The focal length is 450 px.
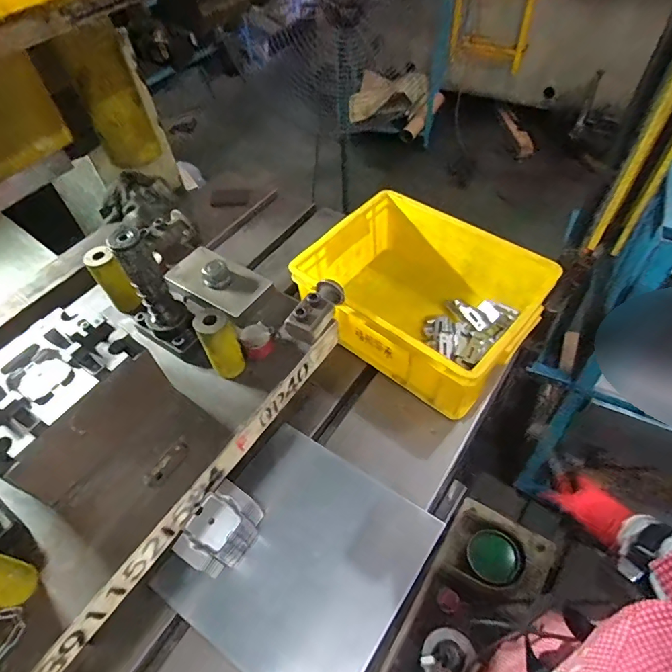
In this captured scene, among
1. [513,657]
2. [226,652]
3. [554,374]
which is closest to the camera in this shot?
[513,657]

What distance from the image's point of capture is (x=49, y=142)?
0.298 metres

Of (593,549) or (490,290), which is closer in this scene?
(593,549)

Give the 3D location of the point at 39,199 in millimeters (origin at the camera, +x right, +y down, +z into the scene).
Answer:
(-722, -331, 1084)

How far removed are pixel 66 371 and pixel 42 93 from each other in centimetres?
30.4

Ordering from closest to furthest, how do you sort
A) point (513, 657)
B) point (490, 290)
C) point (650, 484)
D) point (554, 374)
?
point (513, 657) < point (490, 290) < point (554, 374) < point (650, 484)

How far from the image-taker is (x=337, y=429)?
0.676 meters

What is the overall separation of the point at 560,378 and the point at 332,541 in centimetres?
72.4

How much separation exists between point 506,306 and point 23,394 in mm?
713

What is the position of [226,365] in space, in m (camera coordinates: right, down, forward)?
(-0.137, 0.037, 0.557)

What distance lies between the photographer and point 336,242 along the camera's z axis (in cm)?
75.6

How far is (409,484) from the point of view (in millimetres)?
645

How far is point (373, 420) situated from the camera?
0.674 metres

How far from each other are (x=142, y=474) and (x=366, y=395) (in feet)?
1.099

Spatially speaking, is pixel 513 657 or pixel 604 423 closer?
pixel 513 657

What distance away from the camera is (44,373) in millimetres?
490

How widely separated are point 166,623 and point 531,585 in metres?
0.490

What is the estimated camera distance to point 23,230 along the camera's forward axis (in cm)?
110.0

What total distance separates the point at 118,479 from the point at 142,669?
0.223 metres

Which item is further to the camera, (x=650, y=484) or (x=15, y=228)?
(x=650, y=484)

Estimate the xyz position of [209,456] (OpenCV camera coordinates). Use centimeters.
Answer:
(-14.5, 13.8, 51.1)

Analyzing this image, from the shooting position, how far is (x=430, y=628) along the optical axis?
0.610 meters

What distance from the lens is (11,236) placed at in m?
1.094
